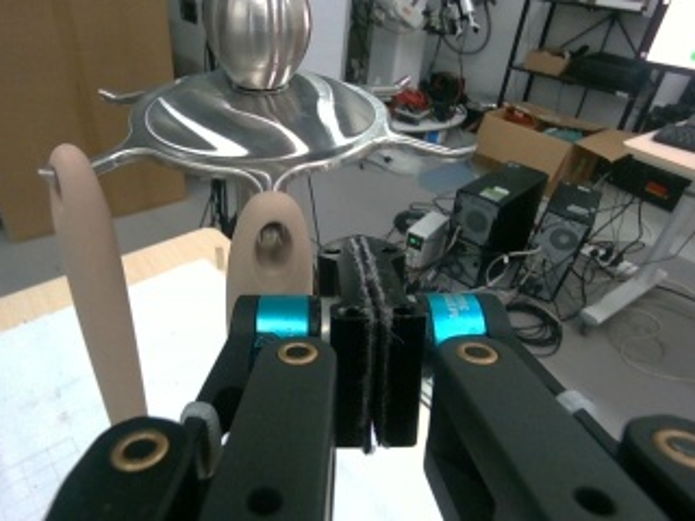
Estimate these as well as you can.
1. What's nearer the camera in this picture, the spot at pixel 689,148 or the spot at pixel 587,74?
the spot at pixel 689,148
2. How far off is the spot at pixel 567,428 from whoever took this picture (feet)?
0.2 feet
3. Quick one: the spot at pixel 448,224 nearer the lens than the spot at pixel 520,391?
no
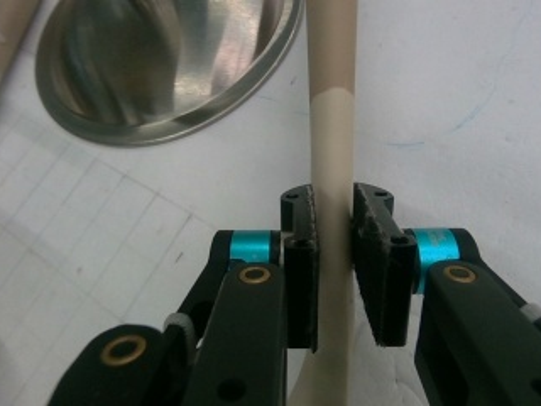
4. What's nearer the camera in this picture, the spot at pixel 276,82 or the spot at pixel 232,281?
the spot at pixel 232,281
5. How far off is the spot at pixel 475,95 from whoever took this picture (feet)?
0.4 feet
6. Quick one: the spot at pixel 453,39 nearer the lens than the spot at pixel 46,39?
yes
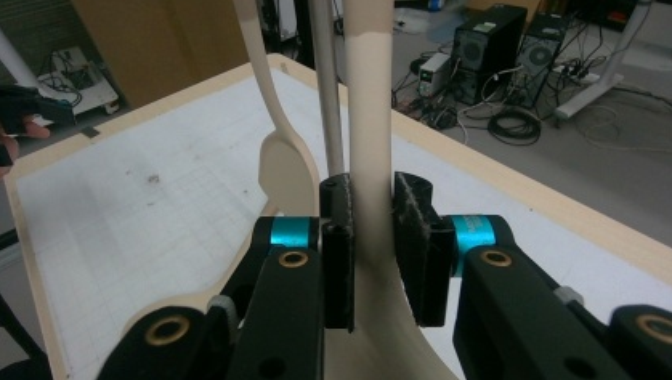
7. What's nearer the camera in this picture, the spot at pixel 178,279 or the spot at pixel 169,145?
the spot at pixel 178,279
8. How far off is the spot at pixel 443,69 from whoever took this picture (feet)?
5.6 feet
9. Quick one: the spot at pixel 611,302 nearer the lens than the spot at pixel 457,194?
yes
